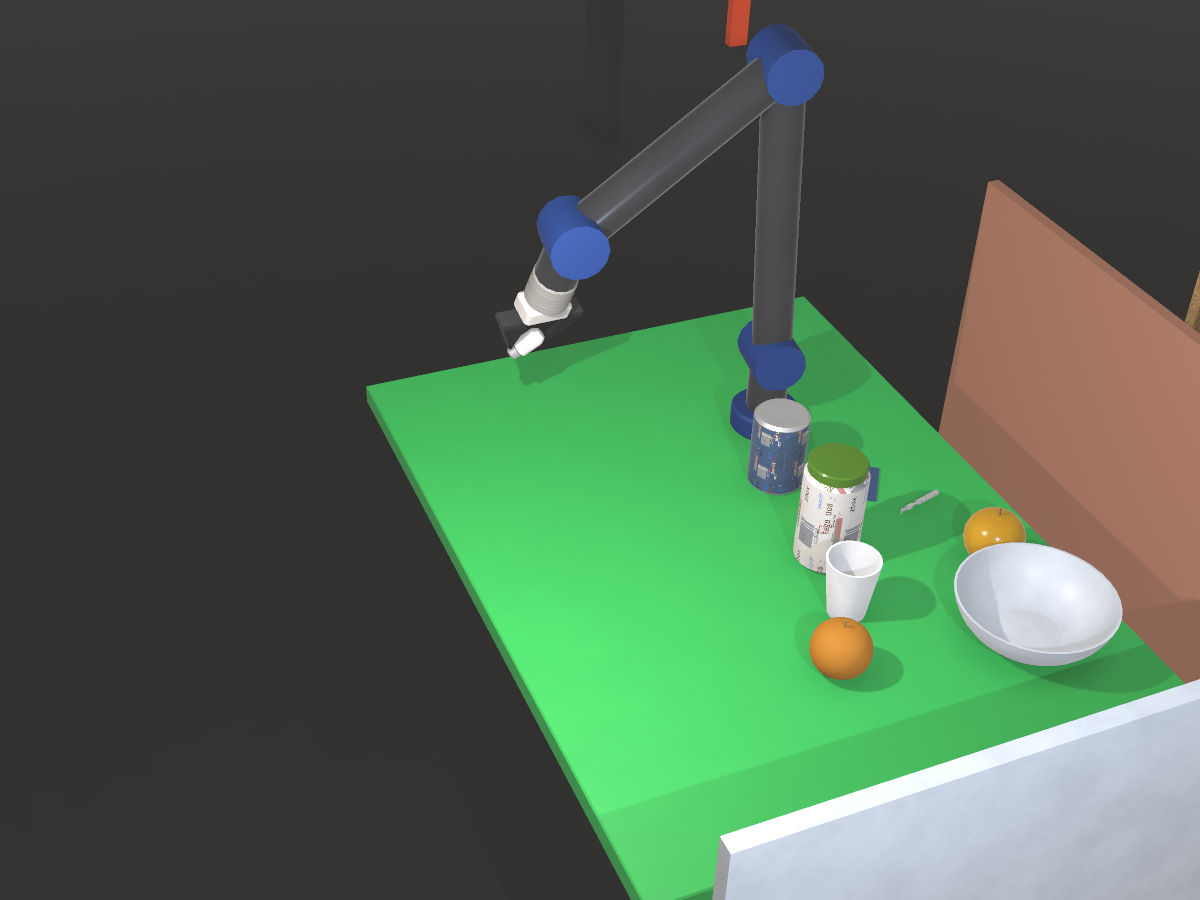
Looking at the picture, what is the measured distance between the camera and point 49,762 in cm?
267.8

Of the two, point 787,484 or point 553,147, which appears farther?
point 553,147

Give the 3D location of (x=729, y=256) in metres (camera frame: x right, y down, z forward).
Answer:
(0.333, -0.498, 4.106)

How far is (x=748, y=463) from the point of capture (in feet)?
6.980

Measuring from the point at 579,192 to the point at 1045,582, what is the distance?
8.615 ft

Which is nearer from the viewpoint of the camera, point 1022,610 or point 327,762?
point 1022,610

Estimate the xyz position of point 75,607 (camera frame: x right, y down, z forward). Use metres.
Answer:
(-0.980, 0.294, 2.981)

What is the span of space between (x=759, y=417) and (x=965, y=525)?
0.964 ft

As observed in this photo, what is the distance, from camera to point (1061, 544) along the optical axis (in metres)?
2.580

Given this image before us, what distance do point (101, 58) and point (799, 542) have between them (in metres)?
3.726

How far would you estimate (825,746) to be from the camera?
1.759m

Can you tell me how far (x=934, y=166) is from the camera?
4553mm

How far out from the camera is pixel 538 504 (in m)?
2.081

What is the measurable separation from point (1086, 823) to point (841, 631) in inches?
15.06

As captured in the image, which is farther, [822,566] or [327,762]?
[327,762]

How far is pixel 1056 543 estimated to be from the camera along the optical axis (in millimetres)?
2592

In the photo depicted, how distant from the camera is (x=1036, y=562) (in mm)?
1956

